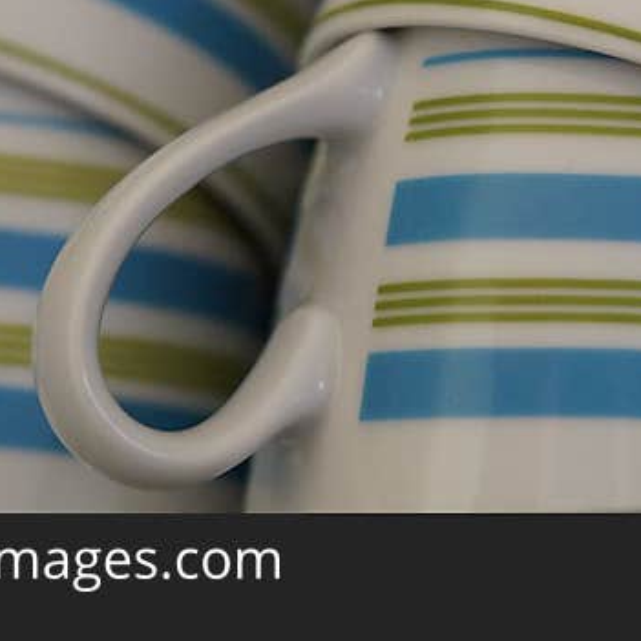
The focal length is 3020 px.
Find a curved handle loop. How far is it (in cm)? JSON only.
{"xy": [125, 223], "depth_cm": 33.6}
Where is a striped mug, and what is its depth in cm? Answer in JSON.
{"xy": [561, 300], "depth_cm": 34.0}
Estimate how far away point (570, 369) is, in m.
0.337
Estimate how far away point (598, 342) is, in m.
0.338
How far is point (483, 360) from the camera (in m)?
0.340
